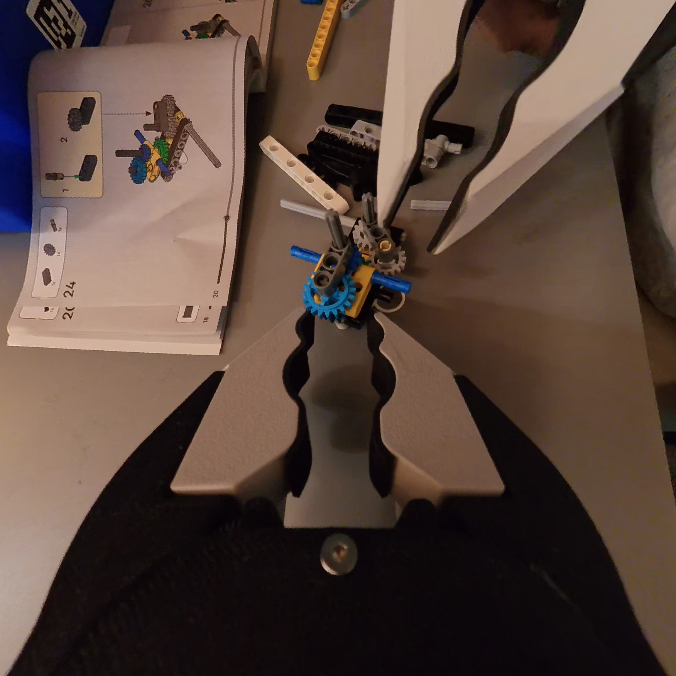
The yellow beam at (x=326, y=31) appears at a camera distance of 20 centimeters.
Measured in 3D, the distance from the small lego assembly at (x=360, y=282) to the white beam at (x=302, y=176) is 9 centimeters.
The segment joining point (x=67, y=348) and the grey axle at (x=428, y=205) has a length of 21 centimeters.
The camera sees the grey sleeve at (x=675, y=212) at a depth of 13 centimeters.
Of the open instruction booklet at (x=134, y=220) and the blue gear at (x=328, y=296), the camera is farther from the open instruction booklet.
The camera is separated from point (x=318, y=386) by 15 centimeters.
